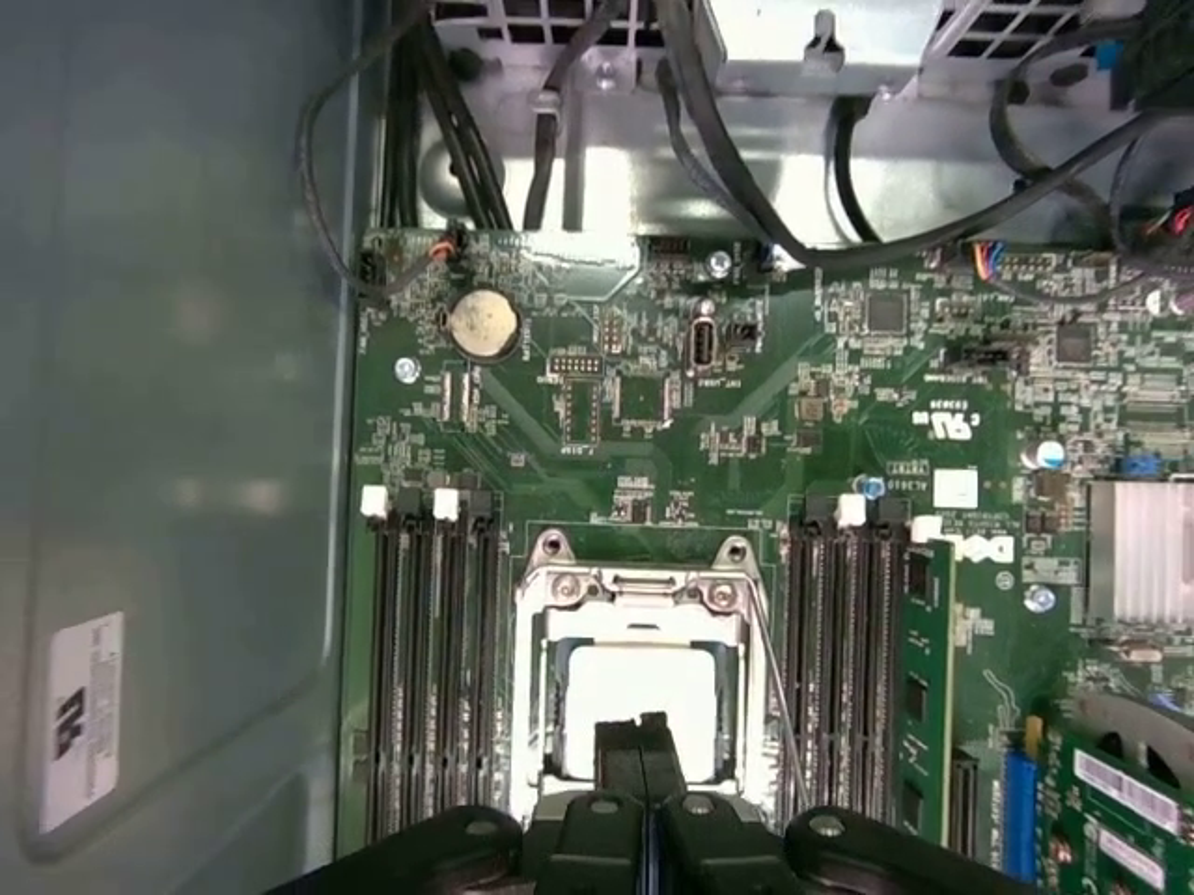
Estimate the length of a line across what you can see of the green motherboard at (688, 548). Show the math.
Actual span ≈ 22.6 cm
Opposite edges: (349, 542), (1092, 556)
Span in pixels = √((1092 - 349)² + (556 - 542)²) = 743 px
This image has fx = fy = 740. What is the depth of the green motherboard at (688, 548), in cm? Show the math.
Distance = focal length × actual span / span in pixels = 740 × 22.6 / 743 = 22.5 cm
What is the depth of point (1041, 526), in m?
0.223
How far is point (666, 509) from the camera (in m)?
0.225
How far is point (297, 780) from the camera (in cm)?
20.2
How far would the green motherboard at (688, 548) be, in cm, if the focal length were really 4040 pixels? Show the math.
Distance = focal length × actual span / span in pixels = 4040 × 22.6 / 743 = 122.9 cm
